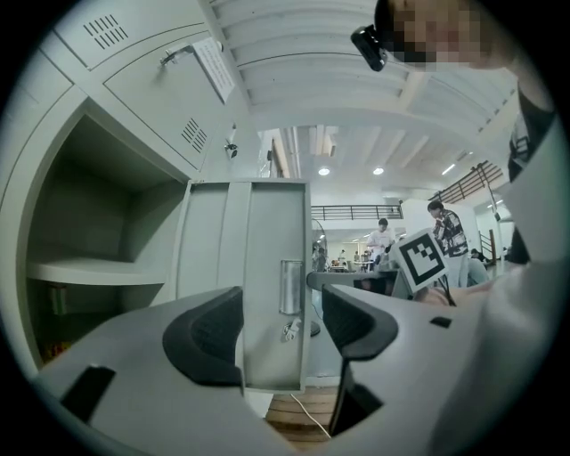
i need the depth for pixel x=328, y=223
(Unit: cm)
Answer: 603.6 cm
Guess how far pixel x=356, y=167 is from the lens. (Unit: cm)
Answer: 495.6 cm
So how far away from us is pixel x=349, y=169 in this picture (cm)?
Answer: 510.7 cm
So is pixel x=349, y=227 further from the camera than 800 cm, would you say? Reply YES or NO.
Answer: NO
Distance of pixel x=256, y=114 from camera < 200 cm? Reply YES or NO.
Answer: YES
